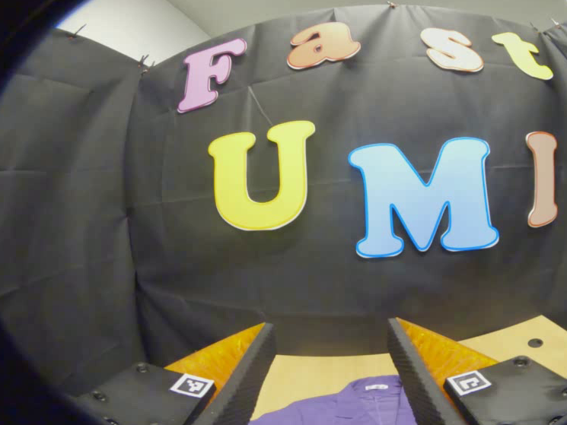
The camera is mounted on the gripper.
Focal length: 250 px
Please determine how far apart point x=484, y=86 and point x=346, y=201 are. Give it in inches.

Estimated: 27.1 in.

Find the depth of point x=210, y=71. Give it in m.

Roughly 0.931 m from the viewpoint.

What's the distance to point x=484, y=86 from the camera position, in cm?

Somewhere near 49.2 cm.

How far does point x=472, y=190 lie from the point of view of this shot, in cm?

About 50.5 cm.

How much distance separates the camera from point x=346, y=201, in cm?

Approximately 65.9 cm.

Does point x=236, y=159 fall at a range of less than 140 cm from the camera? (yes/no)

Yes

